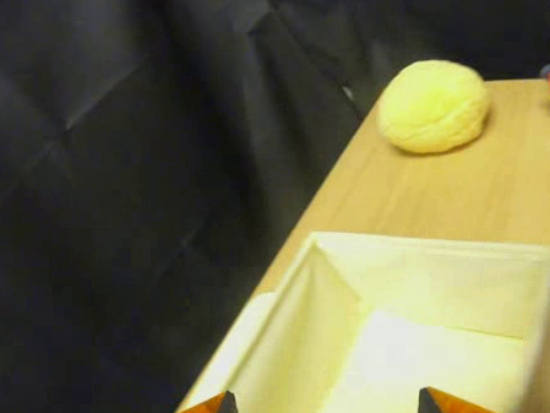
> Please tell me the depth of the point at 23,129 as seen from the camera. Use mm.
I'd estimate 619 mm.
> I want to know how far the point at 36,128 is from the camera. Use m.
Roughly 0.636 m.
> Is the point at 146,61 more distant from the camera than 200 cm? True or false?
False
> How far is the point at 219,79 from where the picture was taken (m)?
The point at 219,79 sits about 0.911 m away.
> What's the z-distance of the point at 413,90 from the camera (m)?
The depth is 0.496 m.
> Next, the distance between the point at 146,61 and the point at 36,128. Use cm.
They're about 28.1 cm apart.
